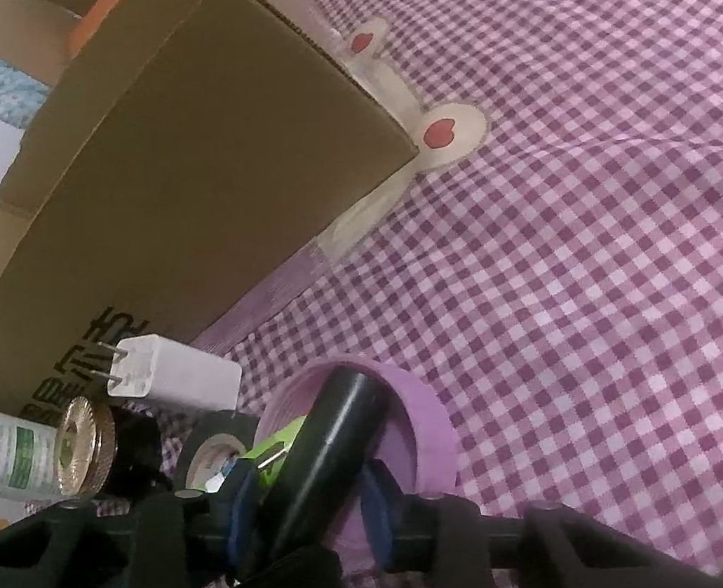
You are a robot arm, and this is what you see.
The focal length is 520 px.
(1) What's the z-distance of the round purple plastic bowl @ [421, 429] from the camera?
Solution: Roughly 14.1 cm
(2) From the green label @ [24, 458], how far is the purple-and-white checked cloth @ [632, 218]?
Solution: Roughly 30.9 cm
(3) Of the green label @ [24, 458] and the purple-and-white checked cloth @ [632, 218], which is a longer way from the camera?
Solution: The green label
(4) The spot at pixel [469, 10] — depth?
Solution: Roughly 23.5 cm
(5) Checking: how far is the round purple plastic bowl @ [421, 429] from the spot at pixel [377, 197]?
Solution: Roughly 11.3 cm
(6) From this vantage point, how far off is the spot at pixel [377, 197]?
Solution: Roughly 22.2 cm
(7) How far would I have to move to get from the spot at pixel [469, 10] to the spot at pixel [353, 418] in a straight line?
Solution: Roughly 21.1 cm
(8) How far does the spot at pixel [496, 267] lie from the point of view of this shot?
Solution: Roughly 17.2 cm
